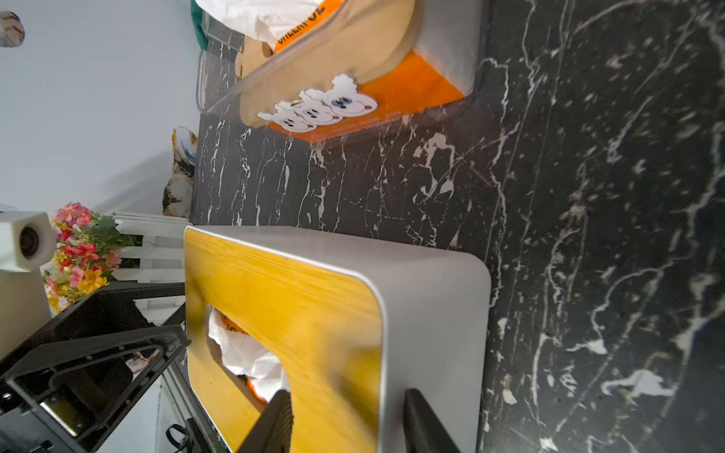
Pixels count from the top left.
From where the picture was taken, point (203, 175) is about 52.1 centimeters away.
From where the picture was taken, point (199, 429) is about 44.7 centimeters away.
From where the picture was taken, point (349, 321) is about 9.9 centimeters away.
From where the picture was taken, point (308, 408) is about 11.5 centimeters away.
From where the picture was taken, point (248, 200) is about 38.9 centimeters away.
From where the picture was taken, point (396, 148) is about 22.4 centimeters away.
